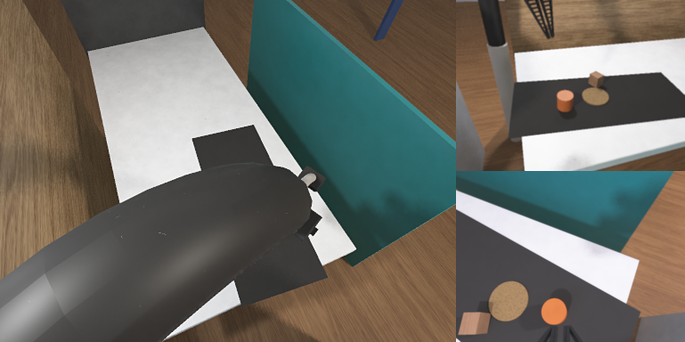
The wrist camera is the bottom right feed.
- What forward advance puts the fingertips level with the coaster at (508, 301)?
- 8.4 inches
- How far are the fingers' ends from the cylinder at (554, 311)?
- 6.8 inches
- How much reach is still needed along the approach axis to get level with the block at (474, 323)?
- 6.4 inches
- What lateral offset separates the coaster at (508, 301) from the gripper's fingertips?
- 4.8 inches left
- how far left-right is the block at (474, 323) relative to the hand
- 6.5 inches left
